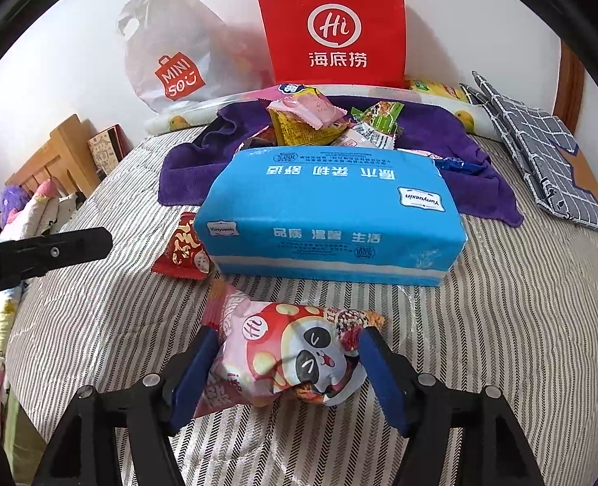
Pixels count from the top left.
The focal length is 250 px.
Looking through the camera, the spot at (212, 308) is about 12 cm away.
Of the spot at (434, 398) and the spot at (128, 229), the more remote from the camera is the spot at (128, 229).
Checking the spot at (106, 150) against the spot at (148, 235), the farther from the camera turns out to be the spot at (106, 150).
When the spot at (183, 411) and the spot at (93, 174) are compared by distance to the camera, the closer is the spot at (183, 411).
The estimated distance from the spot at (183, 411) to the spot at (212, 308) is 6 cm.
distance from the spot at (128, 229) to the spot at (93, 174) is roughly 73 cm
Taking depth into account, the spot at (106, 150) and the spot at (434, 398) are 94 cm apart.
